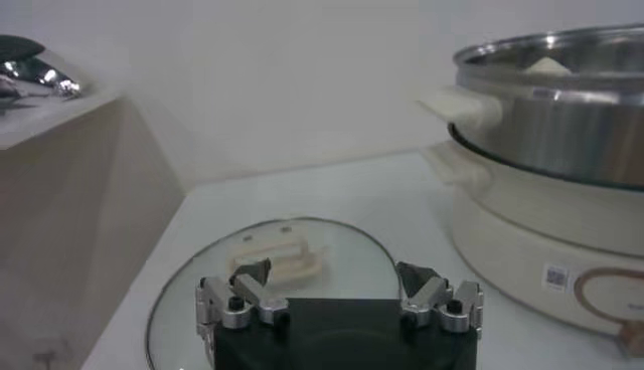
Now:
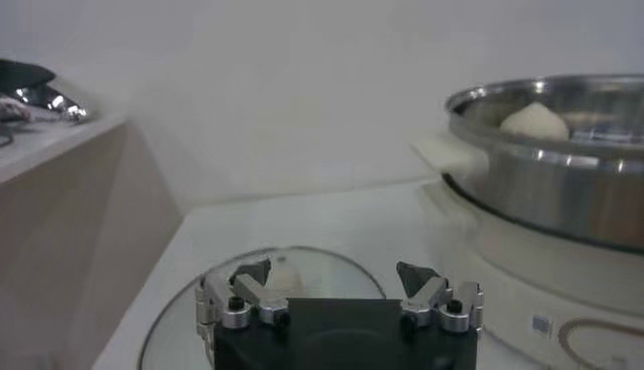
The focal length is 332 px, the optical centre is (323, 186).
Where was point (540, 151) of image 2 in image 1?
[557, 91]
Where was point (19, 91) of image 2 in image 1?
[8, 65]
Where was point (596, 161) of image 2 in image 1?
[616, 96]
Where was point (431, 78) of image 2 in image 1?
[434, 44]
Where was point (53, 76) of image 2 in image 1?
[42, 49]
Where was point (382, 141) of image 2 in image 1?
[385, 111]
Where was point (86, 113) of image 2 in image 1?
[79, 87]
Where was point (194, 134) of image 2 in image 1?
[192, 108]
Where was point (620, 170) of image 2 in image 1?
[642, 103]
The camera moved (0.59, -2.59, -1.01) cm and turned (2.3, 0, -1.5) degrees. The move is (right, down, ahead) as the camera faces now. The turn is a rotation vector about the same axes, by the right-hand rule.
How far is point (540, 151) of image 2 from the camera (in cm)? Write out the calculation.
Same point in image 1: (557, 91)
Lens distortion: small
Corrected for the turn = (557, 91) rotated by (-2.3, 0, 1.5) degrees = (557, 111)
Shift in y = 111 - 151 = -40 px
Pixels from centre = 111 - 186 = -75 px
Depth = (focal length · move down - pixels from centre · move ahead) / shift = (332 · (-2.59) - (-75) · (-1.01)) / (-40) = (-859.88 - 75.75) / (-40) = -935.63 / (-40) = 23.4 cm
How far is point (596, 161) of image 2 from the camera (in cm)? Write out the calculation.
Same point in image 1: (616, 96)
Lens distortion: small
Corrected for the turn = (616, 96) rotated by (-2.3, 0, 1.5) degrees = (615, 118)
Shift in y = 118 - 161 = -43 px
Pixels from centre = 118 - 186 = -68 px
Depth = (focal length · move down - pixels from centre · move ahead) / shift = (332 · (-2.59) - (-68) · (-1.01)) / (-43) = (-859.88 - 68.68) / (-43) = -928.56 / (-43) = 21.6 cm
